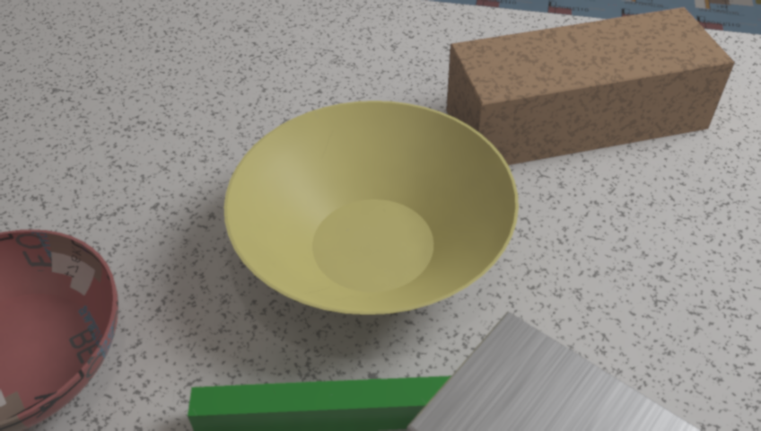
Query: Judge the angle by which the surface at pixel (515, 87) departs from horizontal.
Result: 0°
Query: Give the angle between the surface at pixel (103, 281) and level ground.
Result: 67°
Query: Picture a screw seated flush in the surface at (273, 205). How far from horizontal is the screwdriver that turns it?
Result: 46°
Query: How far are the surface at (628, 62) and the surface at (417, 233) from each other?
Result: 0.16m
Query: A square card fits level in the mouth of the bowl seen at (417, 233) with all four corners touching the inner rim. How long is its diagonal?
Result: 0.14m
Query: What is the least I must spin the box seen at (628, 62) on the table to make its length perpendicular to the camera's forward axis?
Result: 13°
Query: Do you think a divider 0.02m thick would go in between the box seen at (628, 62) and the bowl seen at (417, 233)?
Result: No
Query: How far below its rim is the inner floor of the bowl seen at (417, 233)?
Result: 0.04m
